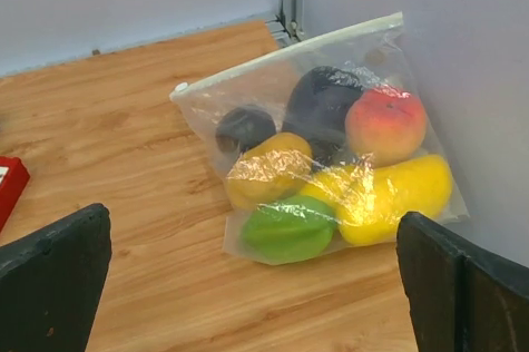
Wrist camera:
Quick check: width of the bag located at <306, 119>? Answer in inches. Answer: Approx. 7.7 in
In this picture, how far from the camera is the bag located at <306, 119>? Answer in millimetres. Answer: Approx. 483 mm
